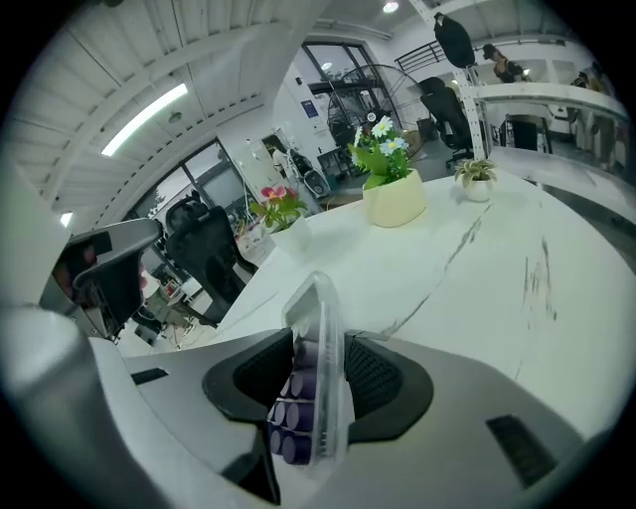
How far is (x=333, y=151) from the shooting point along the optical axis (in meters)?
3.012

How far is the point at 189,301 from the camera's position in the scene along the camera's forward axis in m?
2.727

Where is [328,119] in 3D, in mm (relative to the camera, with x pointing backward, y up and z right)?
(-2898, 3323, 219)

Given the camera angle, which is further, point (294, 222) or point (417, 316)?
point (294, 222)

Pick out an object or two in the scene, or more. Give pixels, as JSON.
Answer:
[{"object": "calculator", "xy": [316, 308]}]

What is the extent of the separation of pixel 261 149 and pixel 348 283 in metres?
3.084

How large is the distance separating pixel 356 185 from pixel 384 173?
281.2 centimetres

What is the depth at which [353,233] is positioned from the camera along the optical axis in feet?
0.981

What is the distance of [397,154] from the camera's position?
7.24 inches

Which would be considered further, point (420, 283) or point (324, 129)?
point (324, 129)

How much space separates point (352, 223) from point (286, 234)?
0.149 m

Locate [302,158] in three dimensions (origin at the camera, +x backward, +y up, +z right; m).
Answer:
(-2.126, 1.553, -0.267)

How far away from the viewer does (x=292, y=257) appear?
35.3 centimetres

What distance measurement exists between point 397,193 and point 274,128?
325.4cm

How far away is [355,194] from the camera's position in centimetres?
235.0

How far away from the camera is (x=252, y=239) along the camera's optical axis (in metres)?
2.947

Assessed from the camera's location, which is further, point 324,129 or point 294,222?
point 324,129

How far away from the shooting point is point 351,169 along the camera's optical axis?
3.434m
